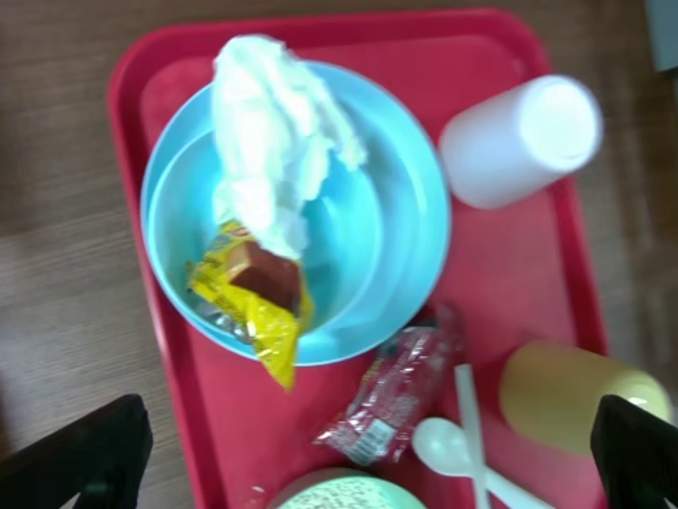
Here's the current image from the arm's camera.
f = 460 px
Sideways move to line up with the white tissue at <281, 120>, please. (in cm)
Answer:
Just about 4.3 centimeters to the left.
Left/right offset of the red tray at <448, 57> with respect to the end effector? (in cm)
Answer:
Should be 5.3 centimeters to the right.
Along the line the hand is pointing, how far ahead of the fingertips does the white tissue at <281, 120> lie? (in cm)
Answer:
14.9 centimeters along the approach axis.
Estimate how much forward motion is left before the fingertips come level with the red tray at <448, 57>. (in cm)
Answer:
Roughly 28.9 centimeters ahead of the tips.
